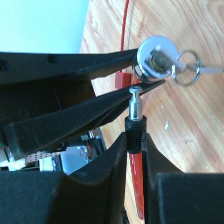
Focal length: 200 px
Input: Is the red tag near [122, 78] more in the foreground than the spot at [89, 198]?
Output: no
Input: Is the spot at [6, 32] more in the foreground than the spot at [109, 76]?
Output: no
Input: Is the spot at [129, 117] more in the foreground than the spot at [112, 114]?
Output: yes
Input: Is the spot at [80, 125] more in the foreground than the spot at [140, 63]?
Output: no
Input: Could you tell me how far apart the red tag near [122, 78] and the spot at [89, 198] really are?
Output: 32.2 centimeters
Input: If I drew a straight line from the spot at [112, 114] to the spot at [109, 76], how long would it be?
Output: 27.4 centimeters
